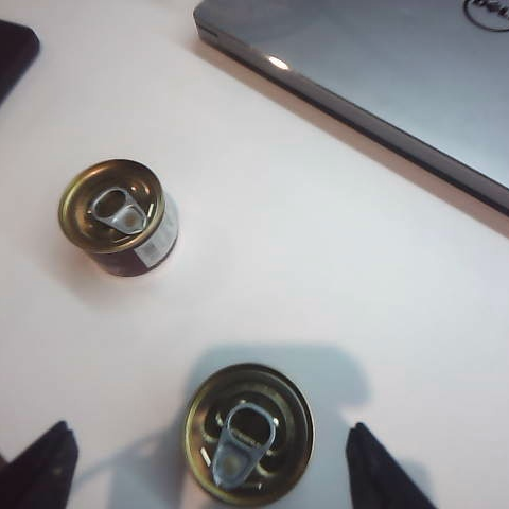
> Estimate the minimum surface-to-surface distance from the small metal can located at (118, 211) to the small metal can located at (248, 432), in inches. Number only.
3
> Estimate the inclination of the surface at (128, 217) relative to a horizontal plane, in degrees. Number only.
2
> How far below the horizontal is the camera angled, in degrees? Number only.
65
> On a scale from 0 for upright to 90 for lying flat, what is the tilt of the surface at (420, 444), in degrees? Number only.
90
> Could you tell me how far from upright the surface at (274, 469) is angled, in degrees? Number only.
88
